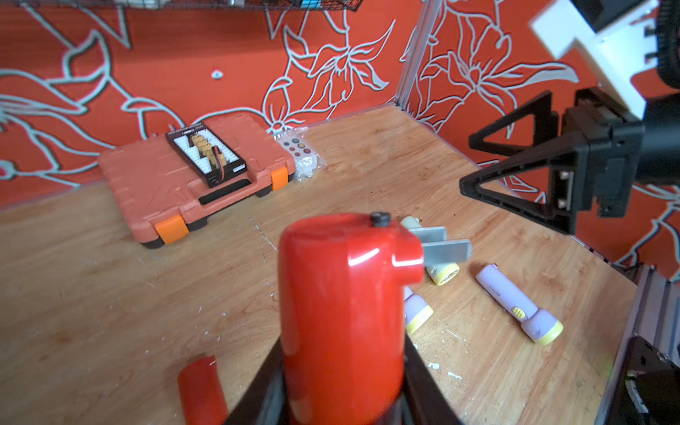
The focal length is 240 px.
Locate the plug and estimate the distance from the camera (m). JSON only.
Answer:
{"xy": [444, 244], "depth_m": 0.080}

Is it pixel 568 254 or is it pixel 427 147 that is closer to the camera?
pixel 568 254

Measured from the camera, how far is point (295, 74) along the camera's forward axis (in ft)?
1.809

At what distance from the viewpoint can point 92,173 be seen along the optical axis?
1.360 feet

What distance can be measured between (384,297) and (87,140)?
551 mm

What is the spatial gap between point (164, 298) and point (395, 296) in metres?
0.379

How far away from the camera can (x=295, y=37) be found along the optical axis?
19.74 inches

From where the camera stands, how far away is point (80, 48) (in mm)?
323

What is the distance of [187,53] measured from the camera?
400 mm

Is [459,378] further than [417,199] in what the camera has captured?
No

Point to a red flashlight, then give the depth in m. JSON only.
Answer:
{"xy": [343, 302], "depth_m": 0.057}

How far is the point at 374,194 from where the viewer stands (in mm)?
515

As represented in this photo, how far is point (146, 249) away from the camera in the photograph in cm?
36.1

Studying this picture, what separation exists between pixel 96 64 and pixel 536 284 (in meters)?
0.788

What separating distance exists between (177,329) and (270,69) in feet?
1.537

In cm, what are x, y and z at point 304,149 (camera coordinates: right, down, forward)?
(-8.5, -11.1, 50.7)

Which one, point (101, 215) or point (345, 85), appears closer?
point (101, 215)

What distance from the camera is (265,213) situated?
1.428 feet

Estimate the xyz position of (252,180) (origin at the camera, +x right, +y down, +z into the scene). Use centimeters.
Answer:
(-16.3, -4.2, 42.2)
